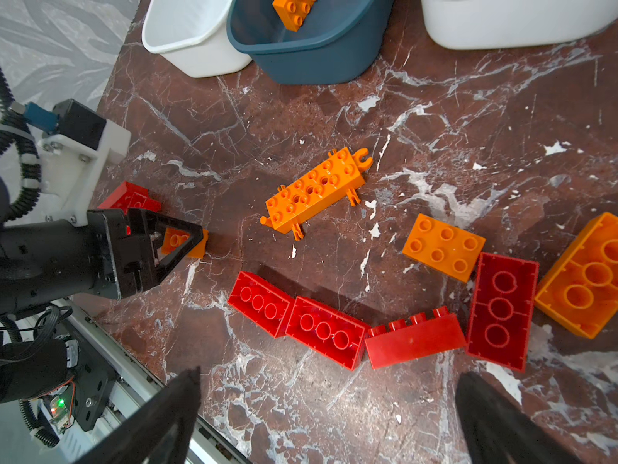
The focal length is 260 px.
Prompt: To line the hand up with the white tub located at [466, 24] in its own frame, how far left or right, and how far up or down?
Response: 0.114 m to the right; 0.131 m up.

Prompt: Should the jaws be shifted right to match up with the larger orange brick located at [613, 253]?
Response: Yes.

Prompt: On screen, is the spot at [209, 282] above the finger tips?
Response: Yes.

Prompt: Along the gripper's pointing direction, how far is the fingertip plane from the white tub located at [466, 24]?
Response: 0.186 m.

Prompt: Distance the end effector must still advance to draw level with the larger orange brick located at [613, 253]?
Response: 0.070 m.

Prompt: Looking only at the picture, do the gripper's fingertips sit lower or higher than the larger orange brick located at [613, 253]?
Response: Lower.

